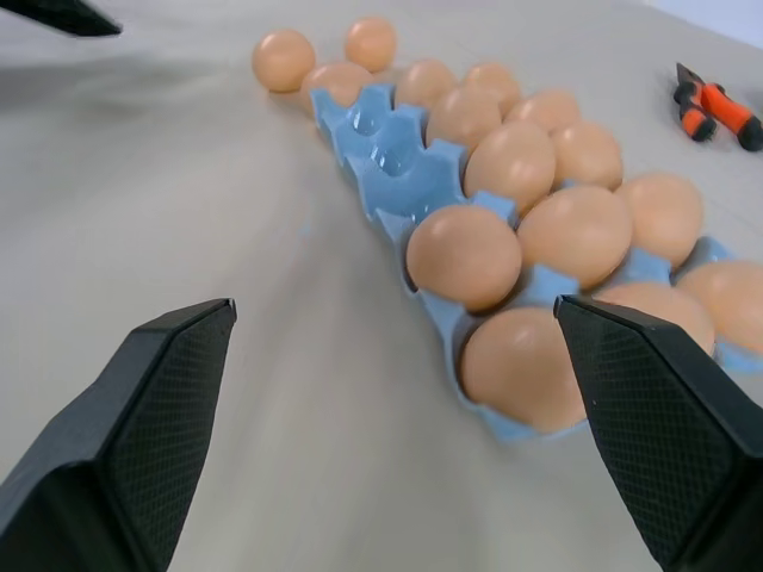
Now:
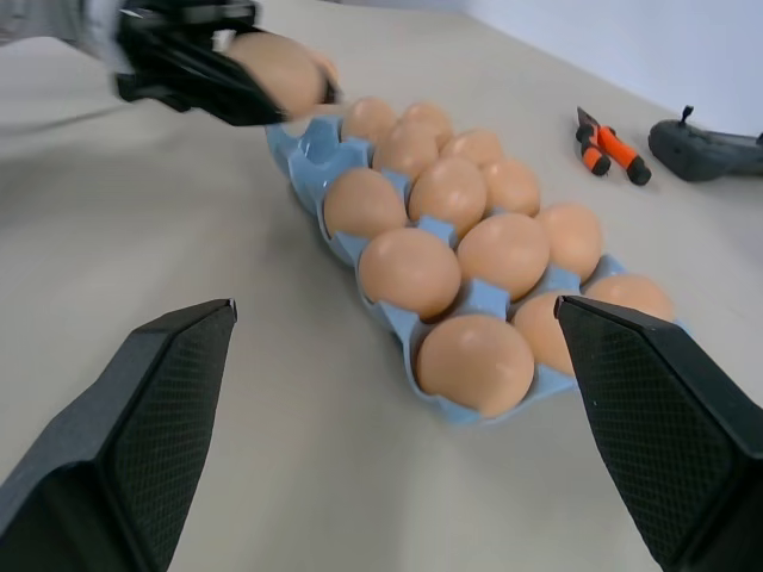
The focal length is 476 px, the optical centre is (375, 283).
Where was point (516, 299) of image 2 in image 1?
[588, 289]
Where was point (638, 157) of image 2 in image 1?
[753, 118]
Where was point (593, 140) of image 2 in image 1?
[695, 100]
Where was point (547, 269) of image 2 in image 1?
[629, 254]
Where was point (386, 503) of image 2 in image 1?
[417, 526]
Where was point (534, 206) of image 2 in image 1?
[615, 177]
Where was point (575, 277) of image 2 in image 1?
[664, 263]
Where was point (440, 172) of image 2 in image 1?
[501, 139]
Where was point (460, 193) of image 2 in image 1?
[524, 164]
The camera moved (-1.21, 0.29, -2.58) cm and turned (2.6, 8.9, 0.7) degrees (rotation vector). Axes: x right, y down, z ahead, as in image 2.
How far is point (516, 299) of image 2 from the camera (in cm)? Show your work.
In image 1: (588, 289)
Lens distortion: small
With the camera's turn undone = (588, 289) rotated by (-2.6, -8.9, -0.7) degrees = (505, 308)
Disparity in x = 505 - 516 = -11 px
Pixels from centre = 505 - 375 = 130 px
Depth = (focal length · move right - pixels from centre · move ahead) / disparity = (476 · (-1.21) - 130 · (-2.58)) / (-11) = (-575.96 - (-335.4)) / (-11) = -240.56 / (-11) = 21.9 cm
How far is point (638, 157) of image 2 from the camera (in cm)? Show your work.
In image 1: (753, 118)
Lens distortion: small
With the camera's turn undone = (753, 118) rotated by (-2.6, -8.9, -0.7) degrees = (639, 153)
Disparity in y = 153 - 157 = -4 px, too small to triangulate
Depth by eye ≈ 43.8 cm
